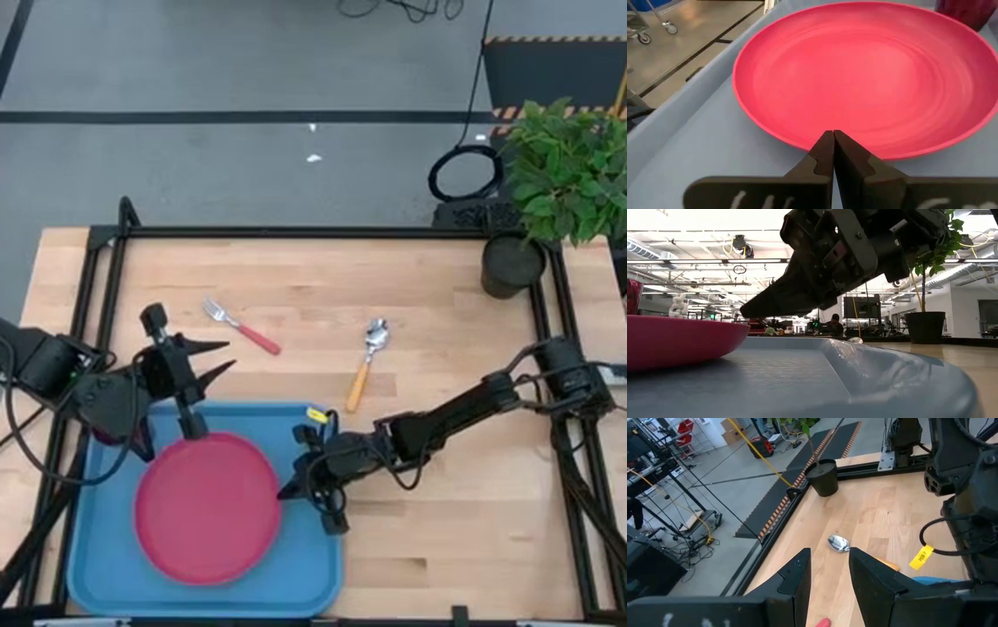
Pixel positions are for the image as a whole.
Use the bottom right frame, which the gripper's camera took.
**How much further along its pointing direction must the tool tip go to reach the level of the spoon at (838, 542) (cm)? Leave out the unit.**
34.7

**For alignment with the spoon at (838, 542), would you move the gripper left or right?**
right

